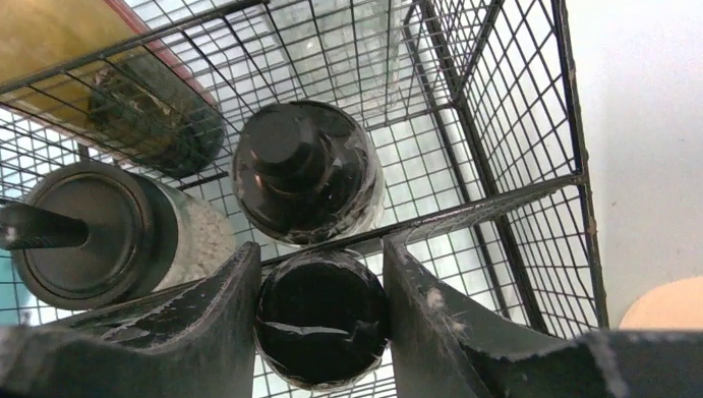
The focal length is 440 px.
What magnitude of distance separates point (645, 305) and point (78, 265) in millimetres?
296

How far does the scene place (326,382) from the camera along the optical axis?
4.81 inches

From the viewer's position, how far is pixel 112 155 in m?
0.21

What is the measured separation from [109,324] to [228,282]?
0.291ft

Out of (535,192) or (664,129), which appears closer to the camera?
(535,192)

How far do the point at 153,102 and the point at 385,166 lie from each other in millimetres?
161

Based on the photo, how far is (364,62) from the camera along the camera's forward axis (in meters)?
0.19

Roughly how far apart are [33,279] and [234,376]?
0.424 ft

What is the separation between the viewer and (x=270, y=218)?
16.8 centimetres

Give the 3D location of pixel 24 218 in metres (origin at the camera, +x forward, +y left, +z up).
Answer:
(0.137, 0.108, -0.006)

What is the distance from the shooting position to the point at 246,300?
4.30 inches

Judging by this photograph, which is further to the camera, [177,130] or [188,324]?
[177,130]

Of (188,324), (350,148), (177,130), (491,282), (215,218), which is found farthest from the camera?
(491,282)

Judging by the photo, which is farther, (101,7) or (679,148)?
(679,148)

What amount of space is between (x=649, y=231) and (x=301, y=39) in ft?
0.87

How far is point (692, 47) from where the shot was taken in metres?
0.31

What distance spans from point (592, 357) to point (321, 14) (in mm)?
132

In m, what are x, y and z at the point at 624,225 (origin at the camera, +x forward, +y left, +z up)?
(0.295, -0.178, -0.017)

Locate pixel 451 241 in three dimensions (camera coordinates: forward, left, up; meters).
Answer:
(0.298, -0.066, -0.029)

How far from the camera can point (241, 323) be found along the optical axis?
0.10 meters

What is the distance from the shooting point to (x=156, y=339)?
0.220 ft

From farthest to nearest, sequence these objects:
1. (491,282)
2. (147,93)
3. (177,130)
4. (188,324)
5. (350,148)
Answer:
(491,282), (177,130), (147,93), (350,148), (188,324)

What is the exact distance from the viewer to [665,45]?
31.1 centimetres
